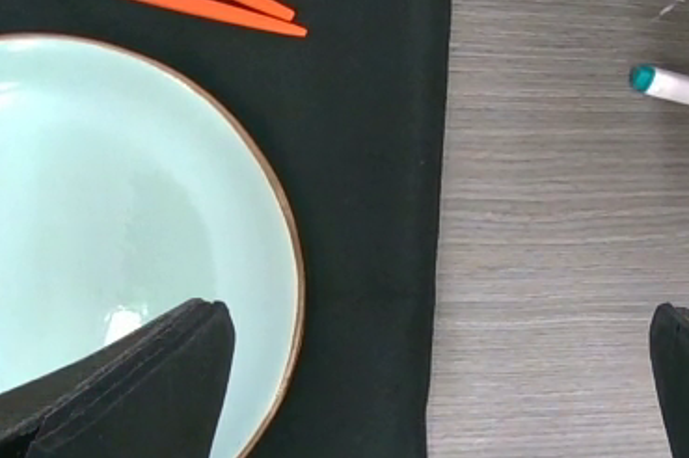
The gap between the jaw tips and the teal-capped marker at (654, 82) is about 229 millimetres.
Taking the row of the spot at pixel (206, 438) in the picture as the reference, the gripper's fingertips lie above it.
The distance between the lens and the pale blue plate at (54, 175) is 290 millimetres.
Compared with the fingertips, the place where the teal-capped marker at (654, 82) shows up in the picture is higher.
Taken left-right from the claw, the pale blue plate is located 156 millimetres left.
